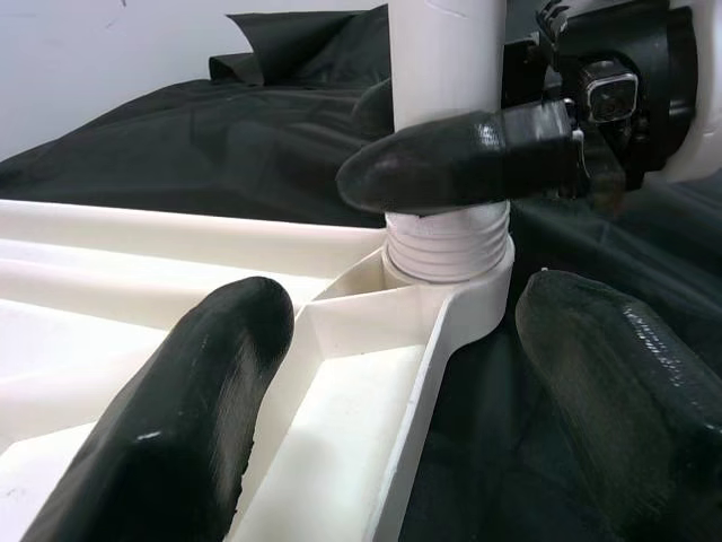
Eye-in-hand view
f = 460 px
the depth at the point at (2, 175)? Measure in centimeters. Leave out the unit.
36.5

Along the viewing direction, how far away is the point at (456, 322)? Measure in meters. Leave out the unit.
0.186

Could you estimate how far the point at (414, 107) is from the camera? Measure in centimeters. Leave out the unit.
15.1

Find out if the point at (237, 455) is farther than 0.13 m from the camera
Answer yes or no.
no

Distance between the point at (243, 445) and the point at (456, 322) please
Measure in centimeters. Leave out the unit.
12.6

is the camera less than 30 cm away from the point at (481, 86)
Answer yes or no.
yes

